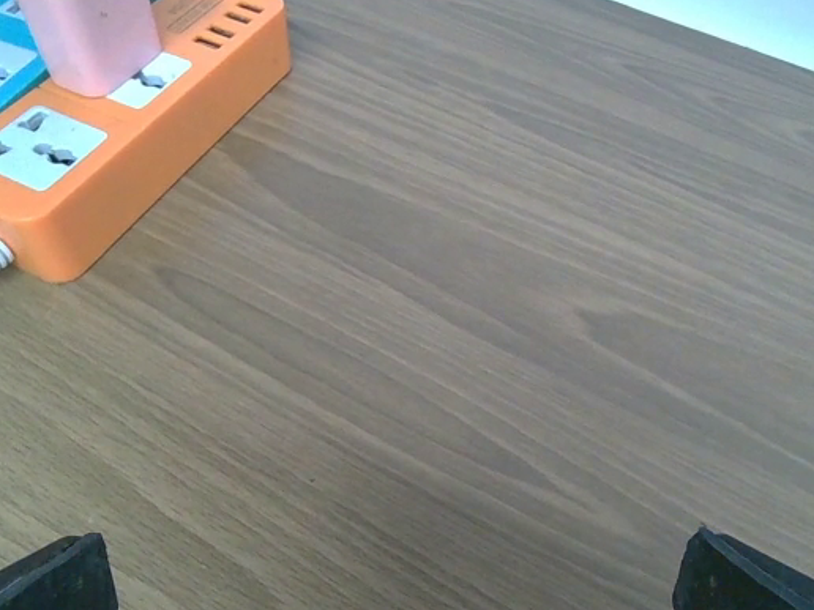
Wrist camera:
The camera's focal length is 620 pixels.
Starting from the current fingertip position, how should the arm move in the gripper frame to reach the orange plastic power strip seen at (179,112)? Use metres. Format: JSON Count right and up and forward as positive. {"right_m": -0.082, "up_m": 0.053, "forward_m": 0.179}
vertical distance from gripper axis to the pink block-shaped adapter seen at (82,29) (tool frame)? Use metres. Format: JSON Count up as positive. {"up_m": 0.081}
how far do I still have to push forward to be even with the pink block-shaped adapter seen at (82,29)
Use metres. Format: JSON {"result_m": 0.165}
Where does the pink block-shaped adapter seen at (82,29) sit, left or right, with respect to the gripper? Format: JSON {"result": "left"}
